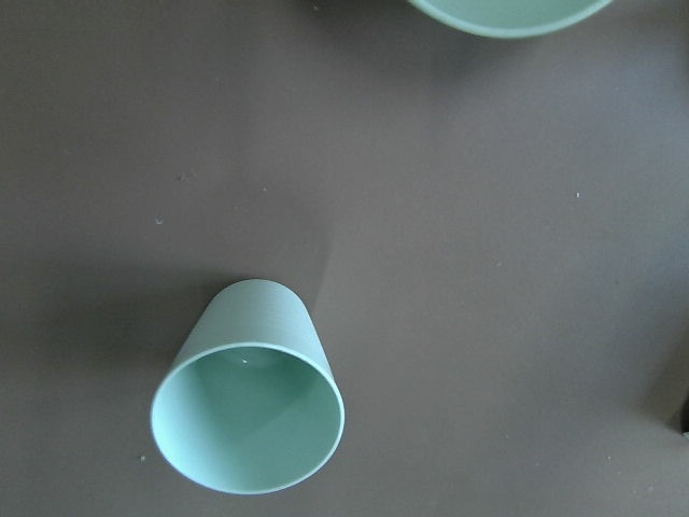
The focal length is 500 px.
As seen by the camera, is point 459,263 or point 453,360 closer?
point 459,263

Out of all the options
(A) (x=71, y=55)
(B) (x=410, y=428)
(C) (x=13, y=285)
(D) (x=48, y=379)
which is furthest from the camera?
(B) (x=410, y=428)

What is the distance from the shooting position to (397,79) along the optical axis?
239 millimetres

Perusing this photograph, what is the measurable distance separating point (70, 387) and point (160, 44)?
0.624 ft

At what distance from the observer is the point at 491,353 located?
1.007ft

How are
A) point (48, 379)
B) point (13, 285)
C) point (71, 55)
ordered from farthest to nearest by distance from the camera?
point (48, 379)
point (13, 285)
point (71, 55)

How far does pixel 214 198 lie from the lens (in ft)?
0.81

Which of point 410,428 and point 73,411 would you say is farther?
point 410,428

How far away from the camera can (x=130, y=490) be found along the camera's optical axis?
1.016 ft

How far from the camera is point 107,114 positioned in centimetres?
22.7

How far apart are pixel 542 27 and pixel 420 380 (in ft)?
0.67

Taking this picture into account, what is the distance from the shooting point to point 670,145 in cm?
27.1

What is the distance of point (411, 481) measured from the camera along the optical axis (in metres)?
0.34

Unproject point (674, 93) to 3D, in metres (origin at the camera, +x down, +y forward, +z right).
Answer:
(-0.086, 0.260, 0.172)

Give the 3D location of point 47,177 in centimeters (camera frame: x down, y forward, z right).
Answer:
(-3.8, 23.4, -14.0)

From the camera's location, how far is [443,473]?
33.9cm

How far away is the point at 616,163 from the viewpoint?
270 mm

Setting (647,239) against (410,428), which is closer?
(647,239)

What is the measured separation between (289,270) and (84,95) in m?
0.13

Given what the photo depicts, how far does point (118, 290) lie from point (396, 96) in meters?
0.17

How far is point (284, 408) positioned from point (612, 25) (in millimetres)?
246

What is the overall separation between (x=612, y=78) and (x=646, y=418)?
235 millimetres

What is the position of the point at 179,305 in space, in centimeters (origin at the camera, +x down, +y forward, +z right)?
(2.6, 26.8, -8.9)
